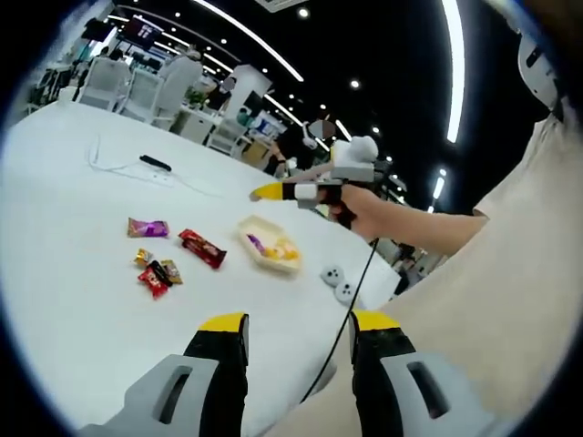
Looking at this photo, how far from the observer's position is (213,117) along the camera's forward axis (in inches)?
106.49

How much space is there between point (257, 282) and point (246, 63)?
244.88 inches

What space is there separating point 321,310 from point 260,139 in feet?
15.385

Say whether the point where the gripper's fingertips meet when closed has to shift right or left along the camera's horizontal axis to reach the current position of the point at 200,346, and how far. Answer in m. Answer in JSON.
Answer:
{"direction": "left", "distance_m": 0.040}

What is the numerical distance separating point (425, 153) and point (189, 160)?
15.071 feet

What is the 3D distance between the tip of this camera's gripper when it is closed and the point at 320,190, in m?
0.182

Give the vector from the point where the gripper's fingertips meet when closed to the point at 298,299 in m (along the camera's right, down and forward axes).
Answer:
(0.009, 0.126, 0.294)

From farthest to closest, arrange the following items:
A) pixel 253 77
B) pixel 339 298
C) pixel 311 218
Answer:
pixel 253 77, pixel 311 218, pixel 339 298

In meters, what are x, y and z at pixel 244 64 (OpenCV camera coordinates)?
(-1.495, -4.665, 4.113)

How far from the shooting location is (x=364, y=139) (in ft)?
0.875

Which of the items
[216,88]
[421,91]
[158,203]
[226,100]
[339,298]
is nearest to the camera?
[158,203]

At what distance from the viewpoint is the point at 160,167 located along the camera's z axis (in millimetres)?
471

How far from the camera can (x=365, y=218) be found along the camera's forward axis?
0.918 feet

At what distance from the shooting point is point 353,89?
132.28 inches

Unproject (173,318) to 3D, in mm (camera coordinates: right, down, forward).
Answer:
(-164, 129, 199)

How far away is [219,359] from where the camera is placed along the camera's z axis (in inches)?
2.37

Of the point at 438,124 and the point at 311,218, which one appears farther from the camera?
the point at 438,124

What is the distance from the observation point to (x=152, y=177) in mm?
409

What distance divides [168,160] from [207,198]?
237 mm

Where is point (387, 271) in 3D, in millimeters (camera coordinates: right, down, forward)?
(684, 364, 1288)

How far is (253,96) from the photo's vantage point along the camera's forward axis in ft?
10.291

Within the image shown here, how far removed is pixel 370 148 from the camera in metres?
0.265

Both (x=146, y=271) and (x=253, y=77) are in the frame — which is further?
(x=253, y=77)

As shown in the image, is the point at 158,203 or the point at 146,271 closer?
the point at 146,271

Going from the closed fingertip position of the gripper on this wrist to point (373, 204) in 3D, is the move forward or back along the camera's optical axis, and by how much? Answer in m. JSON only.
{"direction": "forward", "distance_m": 0.146}

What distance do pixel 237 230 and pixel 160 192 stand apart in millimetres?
227

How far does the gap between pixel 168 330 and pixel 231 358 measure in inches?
7.72
